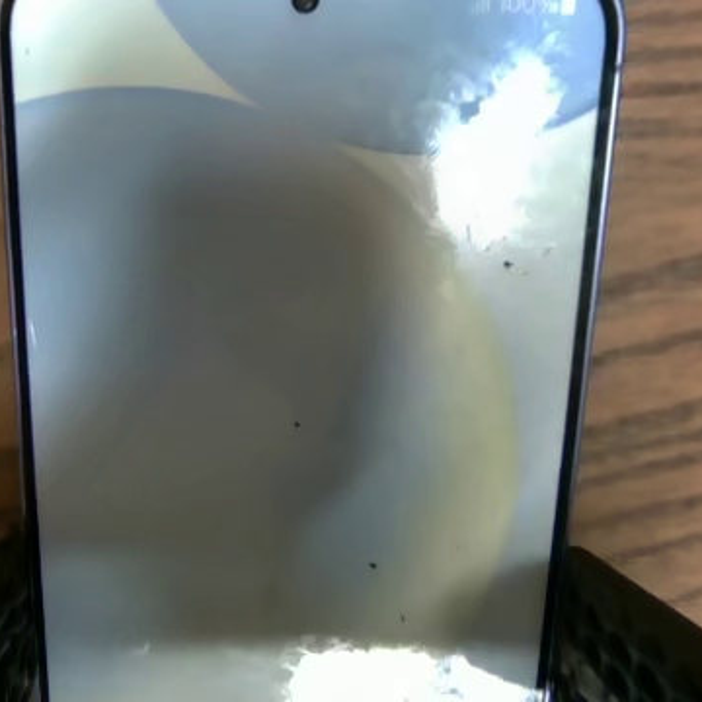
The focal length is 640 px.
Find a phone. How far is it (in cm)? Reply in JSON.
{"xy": [301, 332], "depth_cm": 8.3}
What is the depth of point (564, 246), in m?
0.08
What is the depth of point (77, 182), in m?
0.08
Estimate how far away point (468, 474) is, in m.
0.09
